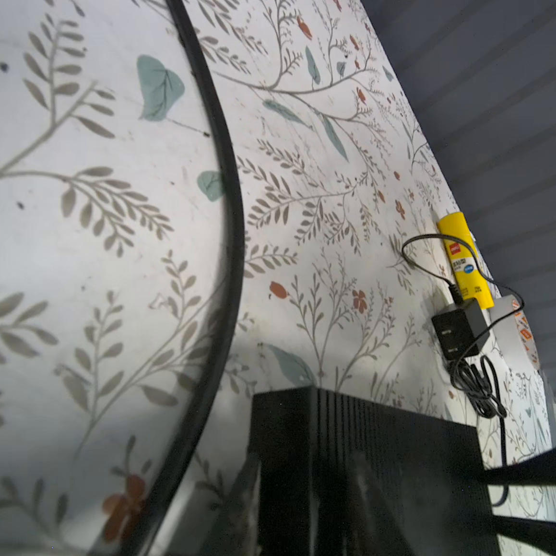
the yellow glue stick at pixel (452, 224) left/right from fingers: 15.8 cm to the right.
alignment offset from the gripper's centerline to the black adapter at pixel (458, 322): 12.1 cm to the right; 4.5 cm down.
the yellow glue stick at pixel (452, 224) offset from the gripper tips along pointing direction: 26.3 cm.
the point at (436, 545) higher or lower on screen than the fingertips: Lower.
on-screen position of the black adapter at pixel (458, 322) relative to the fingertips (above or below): Above.
